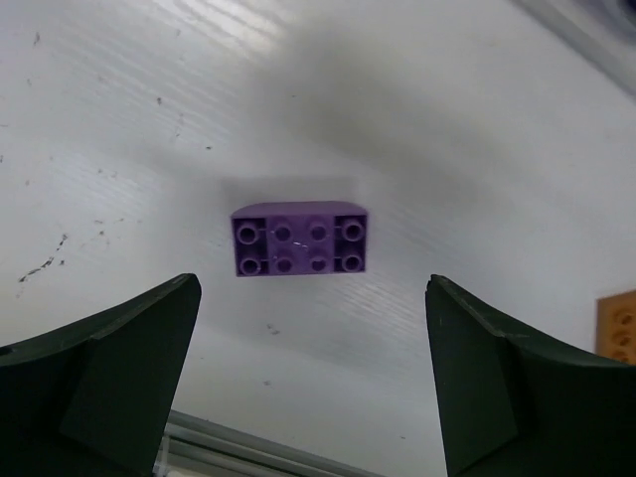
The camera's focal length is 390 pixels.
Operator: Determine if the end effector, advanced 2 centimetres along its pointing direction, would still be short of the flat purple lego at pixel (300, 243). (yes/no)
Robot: yes
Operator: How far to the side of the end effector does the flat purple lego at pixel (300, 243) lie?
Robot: 0.2 centimetres to the left
